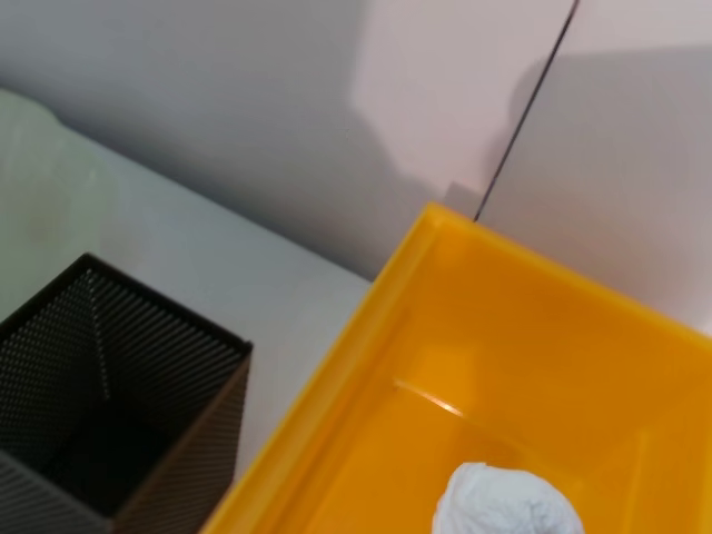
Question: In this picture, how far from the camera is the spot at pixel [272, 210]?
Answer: I'd estimate 42.3 centimeters.

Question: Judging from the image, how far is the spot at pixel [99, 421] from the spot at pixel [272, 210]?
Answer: Roughly 17.0 centimeters in a straight line.

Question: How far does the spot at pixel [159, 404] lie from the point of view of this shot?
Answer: Somewhere near 29.2 centimeters.

